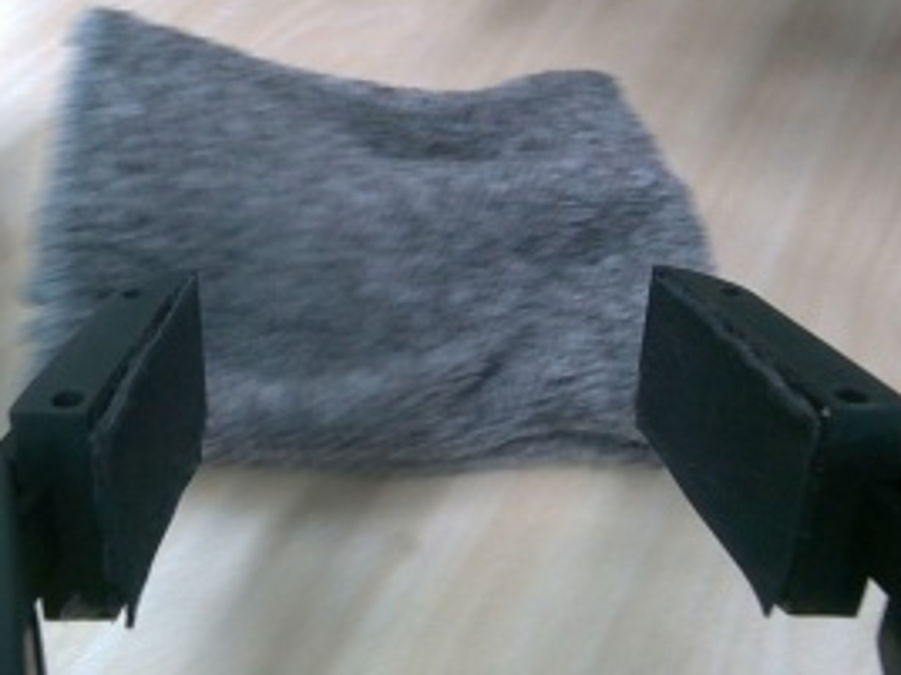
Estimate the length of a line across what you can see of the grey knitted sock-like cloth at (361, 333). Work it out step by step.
Physical size ≈ 9.5 cm
Edge pixels: (344, 468), (393, 88)
Size in pixels = √((393 − 344)² + (468 − 88)²) = 383 px
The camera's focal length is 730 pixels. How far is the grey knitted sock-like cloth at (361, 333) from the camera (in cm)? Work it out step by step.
Depth = focal length × physical size / size in pixels = 730 × 9.5 / 383 = 18.1 cm
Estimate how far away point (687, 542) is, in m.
0.153
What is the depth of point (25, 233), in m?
0.181
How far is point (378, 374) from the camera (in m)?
0.160
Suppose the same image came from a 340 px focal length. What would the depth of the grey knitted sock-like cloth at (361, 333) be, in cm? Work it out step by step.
Depth = focal length × physical size / size in pixels = 340 × 9.5 / 383 = 8.4 cm
